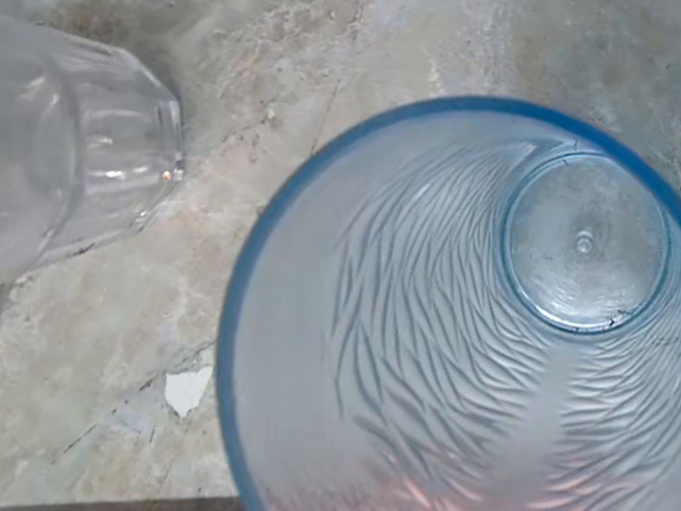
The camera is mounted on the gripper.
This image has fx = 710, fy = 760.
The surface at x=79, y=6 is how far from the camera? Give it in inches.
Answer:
11.8 inches
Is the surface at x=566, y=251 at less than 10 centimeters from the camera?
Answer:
no
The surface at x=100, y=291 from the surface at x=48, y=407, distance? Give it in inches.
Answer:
1.8 inches
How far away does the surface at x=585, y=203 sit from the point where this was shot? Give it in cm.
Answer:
23.5 centimeters
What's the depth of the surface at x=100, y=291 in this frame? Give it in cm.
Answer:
31.2 centimeters
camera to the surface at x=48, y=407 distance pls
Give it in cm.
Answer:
32.6 centimeters
